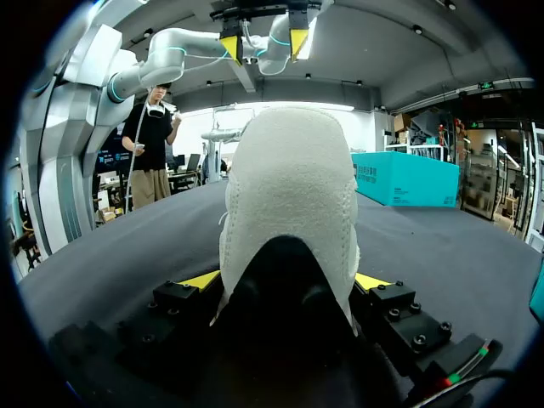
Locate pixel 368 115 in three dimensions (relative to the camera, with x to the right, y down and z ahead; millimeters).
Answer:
(2500, -2831, 4428)

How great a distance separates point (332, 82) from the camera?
13.562ft

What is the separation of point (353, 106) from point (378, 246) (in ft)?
17.92

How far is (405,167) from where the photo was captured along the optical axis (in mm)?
361

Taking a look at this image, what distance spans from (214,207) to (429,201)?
56.5cm

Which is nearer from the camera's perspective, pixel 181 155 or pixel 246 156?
pixel 246 156

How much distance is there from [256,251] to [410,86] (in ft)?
15.76

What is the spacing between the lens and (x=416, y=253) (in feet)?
0.57

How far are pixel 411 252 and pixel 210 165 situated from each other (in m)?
2.31

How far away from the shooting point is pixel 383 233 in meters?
0.24

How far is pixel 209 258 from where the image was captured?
0.17 m

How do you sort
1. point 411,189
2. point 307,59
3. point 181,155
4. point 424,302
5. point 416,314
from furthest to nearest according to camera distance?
point 181,155 > point 307,59 > point 411,189 > point 424,302 > point 416,314

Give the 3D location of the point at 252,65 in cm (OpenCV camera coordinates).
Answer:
(-77.9, -346.2, 321.0)

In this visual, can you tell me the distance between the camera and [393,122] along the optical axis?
4.24m

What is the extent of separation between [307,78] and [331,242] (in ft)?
17.82

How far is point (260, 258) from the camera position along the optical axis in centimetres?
6.9

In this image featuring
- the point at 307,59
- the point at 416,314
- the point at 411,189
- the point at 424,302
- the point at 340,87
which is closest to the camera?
the point at 416,314

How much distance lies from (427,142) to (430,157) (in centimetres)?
31.5

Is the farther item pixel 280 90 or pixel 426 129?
pixel 280 90

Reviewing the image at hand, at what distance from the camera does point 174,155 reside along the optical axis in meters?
4.78

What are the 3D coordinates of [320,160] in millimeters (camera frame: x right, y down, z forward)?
(15, -21, 72)

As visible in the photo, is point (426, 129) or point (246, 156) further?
point (426, 129)

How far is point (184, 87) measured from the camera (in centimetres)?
384.0
